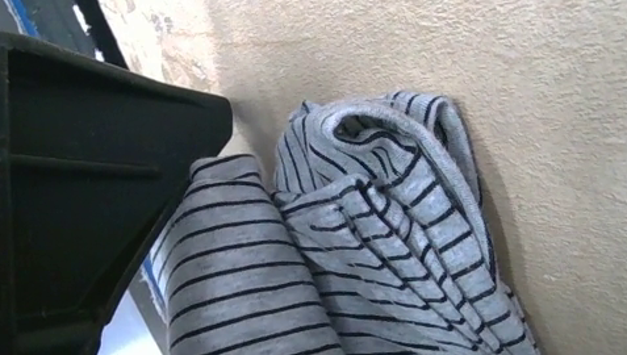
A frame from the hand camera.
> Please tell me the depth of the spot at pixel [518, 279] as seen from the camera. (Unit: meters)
Approx. 0.12 meters.
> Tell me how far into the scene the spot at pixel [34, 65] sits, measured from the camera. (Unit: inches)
Approx. 4 inches.
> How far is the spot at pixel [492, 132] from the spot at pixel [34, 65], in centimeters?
Approx. 9 centimeters.
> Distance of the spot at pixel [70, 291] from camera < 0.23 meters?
Yes.
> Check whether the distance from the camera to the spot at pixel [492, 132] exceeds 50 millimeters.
Yes.
